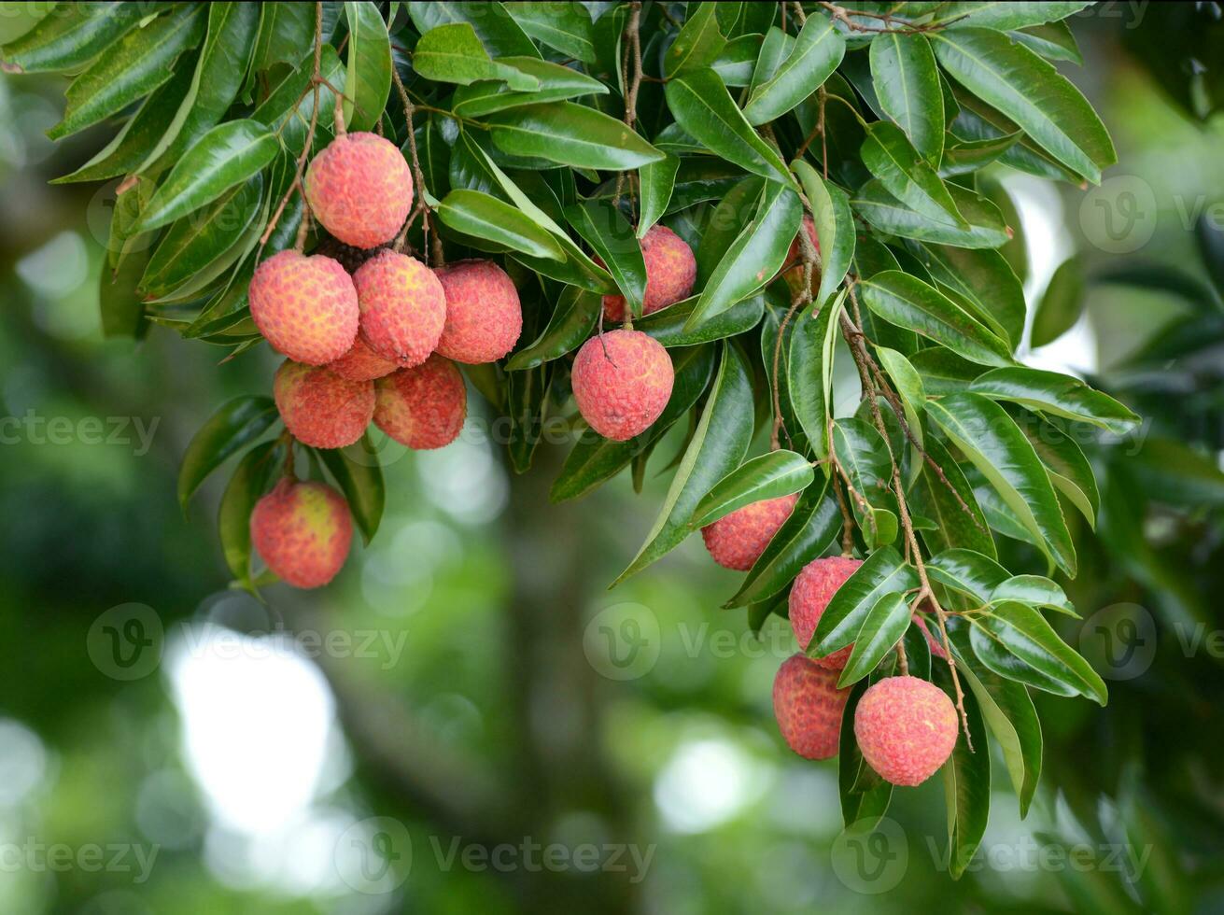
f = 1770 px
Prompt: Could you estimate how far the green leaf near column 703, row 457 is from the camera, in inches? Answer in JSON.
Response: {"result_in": 22.0}

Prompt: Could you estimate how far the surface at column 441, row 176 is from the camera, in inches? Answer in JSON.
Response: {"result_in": 22.2}

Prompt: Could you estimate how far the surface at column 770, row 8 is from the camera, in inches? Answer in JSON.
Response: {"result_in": 23.7}

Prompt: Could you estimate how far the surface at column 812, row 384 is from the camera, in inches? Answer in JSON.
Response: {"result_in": 21.1}

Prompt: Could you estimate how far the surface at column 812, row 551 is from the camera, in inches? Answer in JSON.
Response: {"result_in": 22.0}

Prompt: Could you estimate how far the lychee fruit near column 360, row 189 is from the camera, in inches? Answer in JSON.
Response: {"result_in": 19.8}

